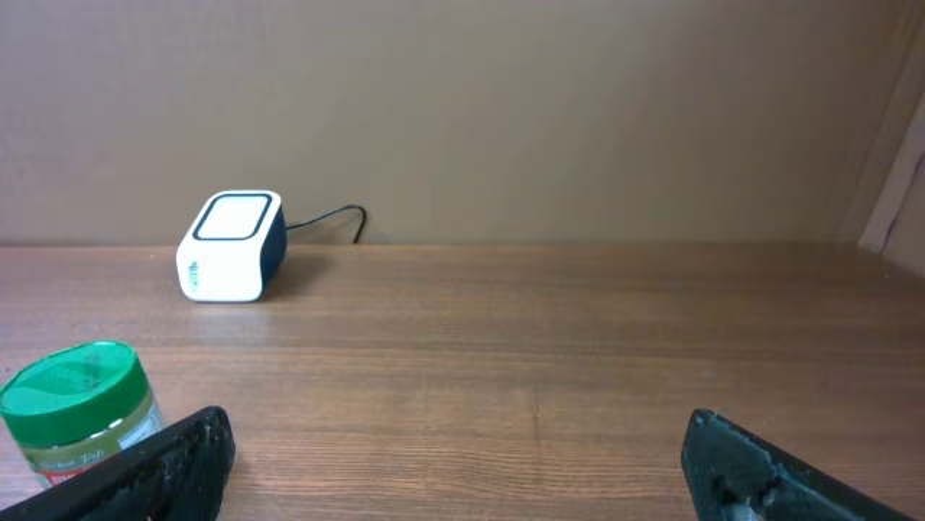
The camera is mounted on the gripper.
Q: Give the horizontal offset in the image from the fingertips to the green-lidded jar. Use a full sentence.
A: Relative to the jaws, the side-to-side position of the green-lidded jar is 0.205 m left.
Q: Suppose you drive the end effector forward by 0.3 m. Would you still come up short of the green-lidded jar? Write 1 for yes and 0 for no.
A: 0
